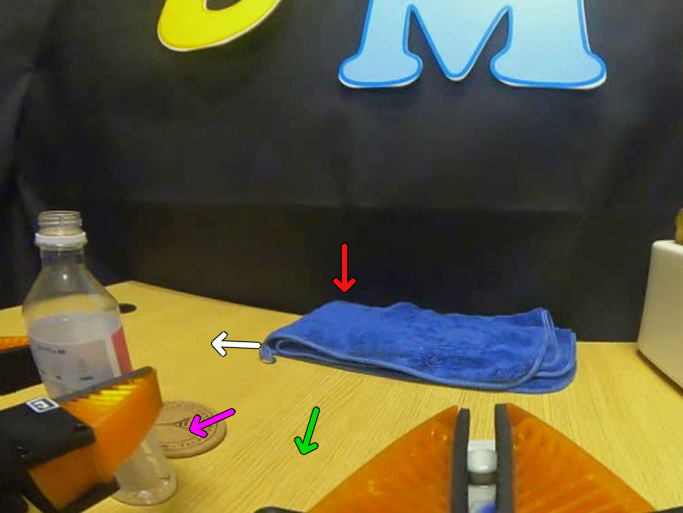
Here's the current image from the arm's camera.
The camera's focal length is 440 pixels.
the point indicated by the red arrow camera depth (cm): 61
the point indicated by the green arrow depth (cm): 30
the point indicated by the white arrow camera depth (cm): 54
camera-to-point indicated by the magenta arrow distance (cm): 32
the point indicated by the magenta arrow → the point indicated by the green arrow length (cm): 10
